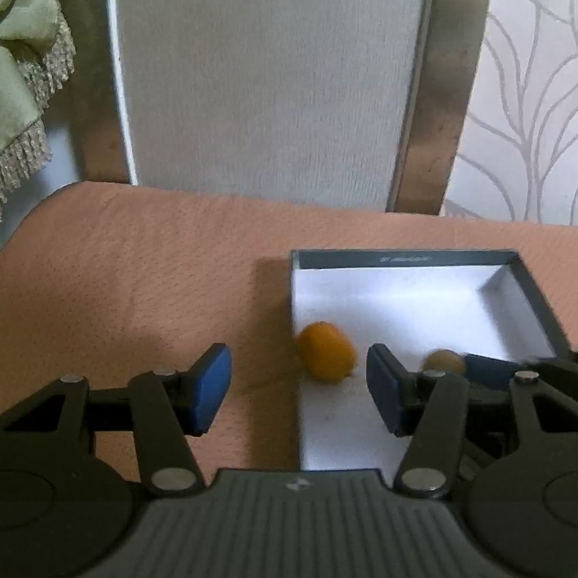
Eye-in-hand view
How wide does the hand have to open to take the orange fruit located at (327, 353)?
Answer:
Around 0.030 metres.
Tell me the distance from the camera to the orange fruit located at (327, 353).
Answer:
Around 0.234 metres.
